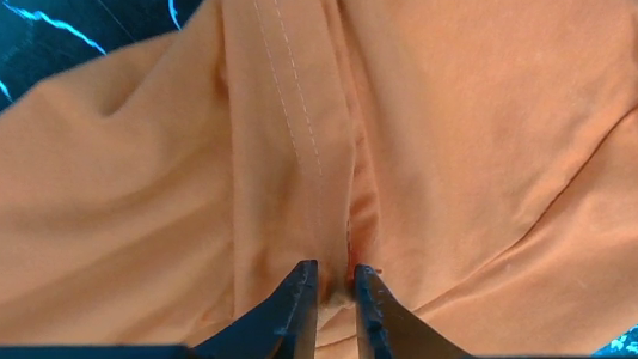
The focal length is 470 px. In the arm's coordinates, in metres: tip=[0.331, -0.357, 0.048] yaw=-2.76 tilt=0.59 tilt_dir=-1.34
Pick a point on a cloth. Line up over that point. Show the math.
Cloth: pixel (474, 110)
Going straight down, the gripper lands at: (334, 267)
Gap right in the picture ≈ 0.047 m
Gap up in the picture ≈ 0.051 m
Picture right, in the arm's axes = (cos(yaw), sin(yaw)) = (cos(-2.76), sin(-2.76)) = (-0.928, -0.372)
Picture up, in the arm's axes = (-sin(yaw), cos(yaw)) = (0.372, -0.928)
Move = gap right × picture right + gap up × picture up = 0.047 × (-0.928, -0.372) + 0.051 × (0.372, -0.928) = (-0.025, -0.065) m
Target = tip + move = (0.331, -0.357) + (-0.025, -0.065) = (0.306, -0.422) m
Length of the move = √((-0.025)² + (-0.065)²) = 0.070 m
Already lined up (within 0.02 m)? 0.070 ≥ 0.02, so no
